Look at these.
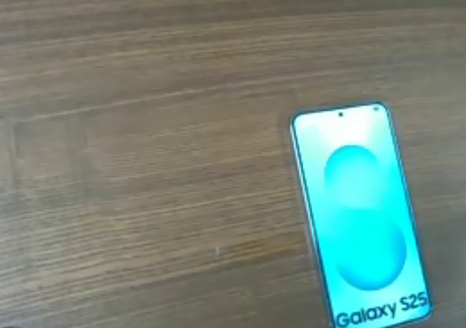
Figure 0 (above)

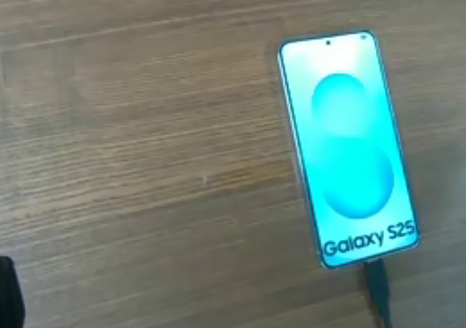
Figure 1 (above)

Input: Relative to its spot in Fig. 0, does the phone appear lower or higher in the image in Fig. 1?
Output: higher
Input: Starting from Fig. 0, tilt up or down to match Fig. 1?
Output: down
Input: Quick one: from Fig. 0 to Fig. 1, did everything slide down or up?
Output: up
